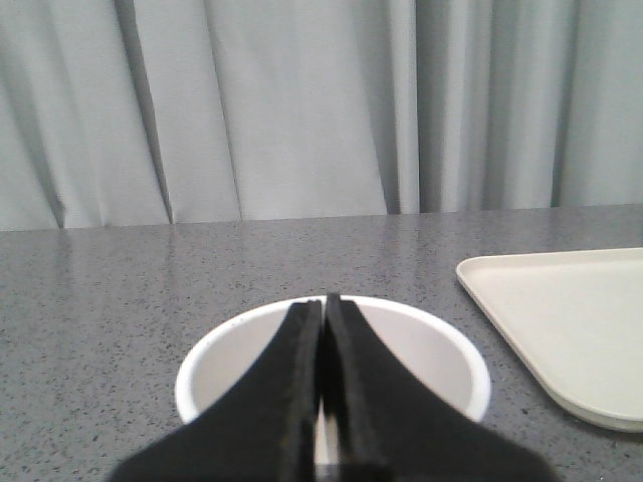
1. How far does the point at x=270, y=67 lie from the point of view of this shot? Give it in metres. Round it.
0.60
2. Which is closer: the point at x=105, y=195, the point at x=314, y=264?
point at x=314, y=264
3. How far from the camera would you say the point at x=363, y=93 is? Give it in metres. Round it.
0.61
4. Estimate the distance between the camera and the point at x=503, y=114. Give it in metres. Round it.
0.65
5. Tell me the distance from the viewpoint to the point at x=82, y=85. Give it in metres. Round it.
0.58
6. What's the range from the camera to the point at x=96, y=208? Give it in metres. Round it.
0.63
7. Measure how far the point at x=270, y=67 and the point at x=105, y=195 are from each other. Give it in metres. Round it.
0.26
